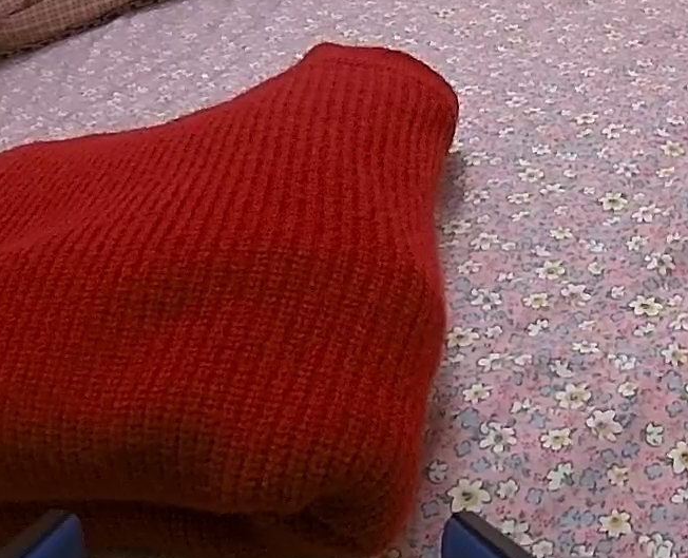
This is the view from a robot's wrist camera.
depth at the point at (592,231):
313 millimeters.
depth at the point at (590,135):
369 millimeters.
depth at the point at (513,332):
276 millimeters.
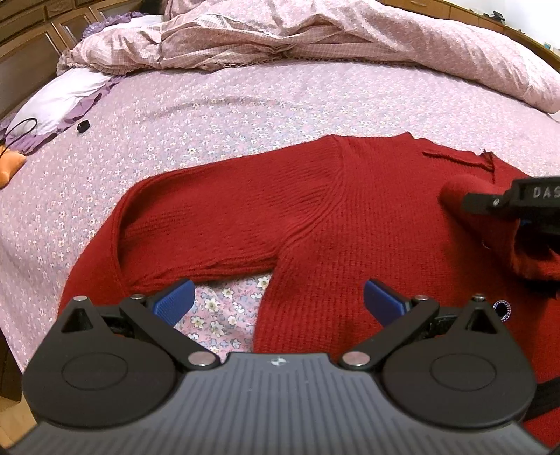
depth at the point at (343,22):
470 millimeters.
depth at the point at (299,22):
475 millimeters.
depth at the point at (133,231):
207 millimeters.
